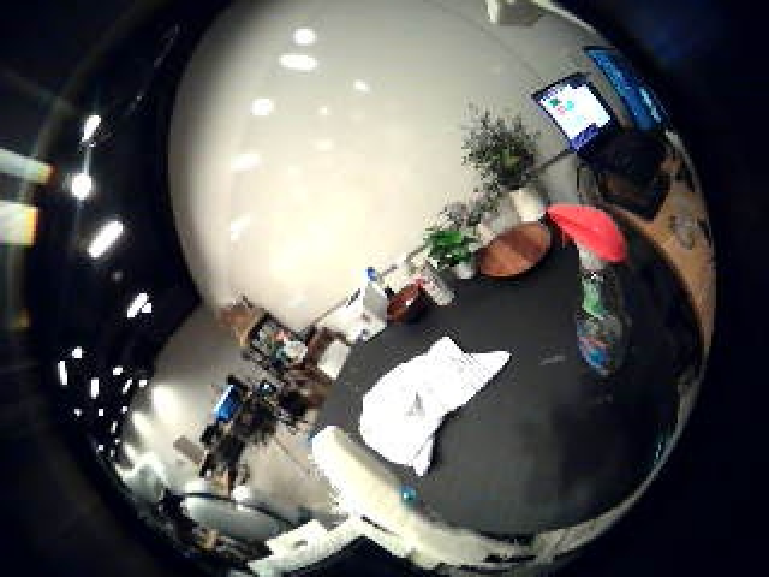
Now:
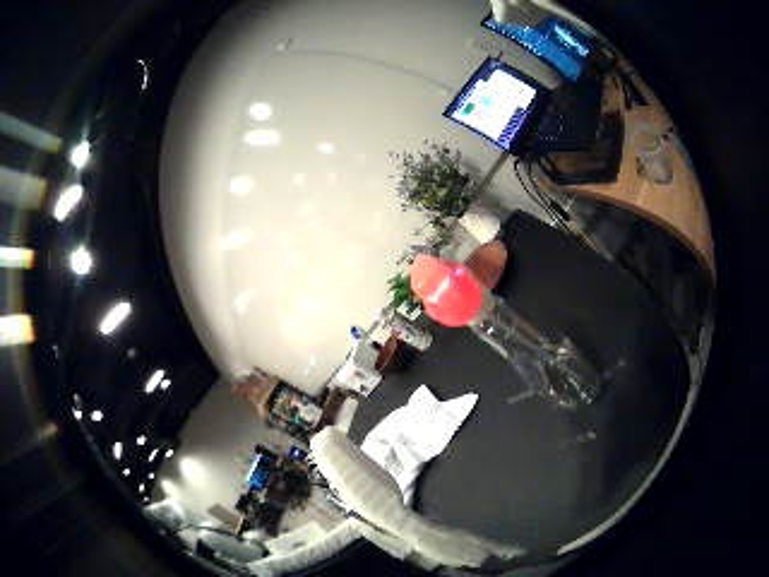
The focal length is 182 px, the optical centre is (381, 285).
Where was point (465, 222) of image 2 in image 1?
[516, 196]
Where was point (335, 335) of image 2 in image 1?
[334, 275]
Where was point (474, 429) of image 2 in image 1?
[504, 384]
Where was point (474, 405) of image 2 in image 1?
[506, 362]
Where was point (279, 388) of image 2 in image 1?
[265, 320]
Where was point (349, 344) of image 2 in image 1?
[356, 286]
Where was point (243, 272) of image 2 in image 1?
[253, 192]
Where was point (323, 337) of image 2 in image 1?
[325, 275]
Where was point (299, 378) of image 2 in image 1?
[285, 313]
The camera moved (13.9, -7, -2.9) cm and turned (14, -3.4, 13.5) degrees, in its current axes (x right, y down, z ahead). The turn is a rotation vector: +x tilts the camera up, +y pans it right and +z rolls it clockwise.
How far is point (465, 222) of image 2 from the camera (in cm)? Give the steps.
In image 1: (516, 196)
Lens distortion: too large to triangulate
Depth by eye ≈ 54.5 cm
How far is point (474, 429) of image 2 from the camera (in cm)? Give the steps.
In image 1: (504, 384)
Lens distortion: too large to triangulate
Depth by eye ≈ 25.9 cm
